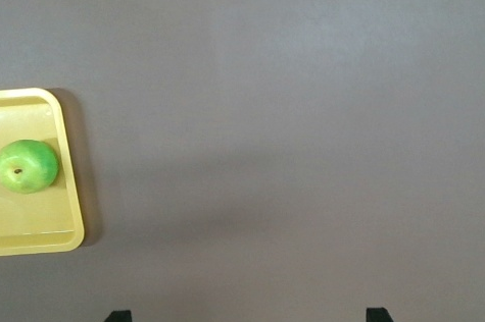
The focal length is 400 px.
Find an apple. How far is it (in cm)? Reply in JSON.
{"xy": [27, 165], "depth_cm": 57.2}
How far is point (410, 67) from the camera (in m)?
0.596
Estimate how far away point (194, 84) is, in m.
0.609
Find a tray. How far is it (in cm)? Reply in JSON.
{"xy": [8, 240], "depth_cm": 65.6}
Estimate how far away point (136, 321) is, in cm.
70.1
